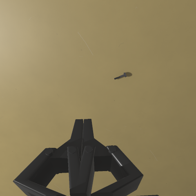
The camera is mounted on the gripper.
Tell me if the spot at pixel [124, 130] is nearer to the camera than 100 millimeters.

no

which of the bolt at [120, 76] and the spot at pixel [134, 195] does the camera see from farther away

The more distant is the spot at pixel [134, 195].

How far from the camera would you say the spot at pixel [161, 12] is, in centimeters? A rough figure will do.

18 centimeters or so.

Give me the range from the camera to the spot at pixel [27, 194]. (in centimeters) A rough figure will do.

Depth: 9 centimeters.

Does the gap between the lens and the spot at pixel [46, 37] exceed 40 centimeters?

no

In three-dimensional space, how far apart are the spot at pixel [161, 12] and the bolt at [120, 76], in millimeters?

That's roughly 97 millimeters.

